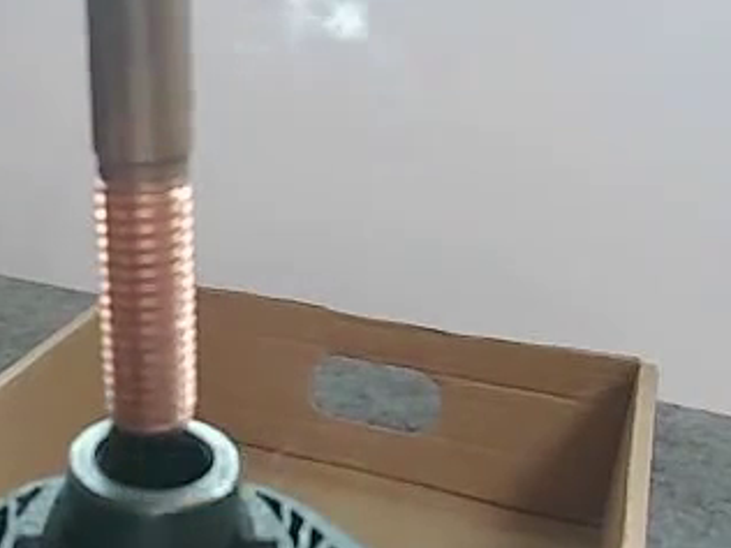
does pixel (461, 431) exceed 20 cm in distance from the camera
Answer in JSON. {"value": true}
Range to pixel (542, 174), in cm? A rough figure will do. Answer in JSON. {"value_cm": 44}
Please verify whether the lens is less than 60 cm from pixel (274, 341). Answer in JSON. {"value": true}
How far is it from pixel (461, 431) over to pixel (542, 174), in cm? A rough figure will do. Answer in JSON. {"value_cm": 12}
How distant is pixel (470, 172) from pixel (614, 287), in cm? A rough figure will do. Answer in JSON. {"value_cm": 8}
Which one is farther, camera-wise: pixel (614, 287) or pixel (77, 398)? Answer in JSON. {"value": "pixel (614, 287)"}
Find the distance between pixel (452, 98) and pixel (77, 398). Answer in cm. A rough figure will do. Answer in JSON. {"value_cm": 20}
